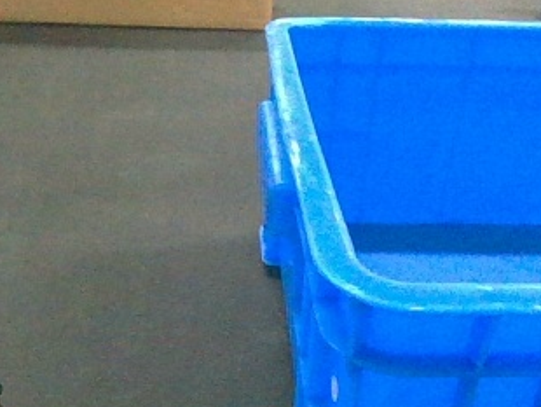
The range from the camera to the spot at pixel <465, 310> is 8.3 inches.
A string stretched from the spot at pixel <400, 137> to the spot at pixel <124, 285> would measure 9.1 inches.
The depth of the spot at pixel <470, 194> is 22.0 inches.
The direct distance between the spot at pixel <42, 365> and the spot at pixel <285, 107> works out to 8.6 inches.
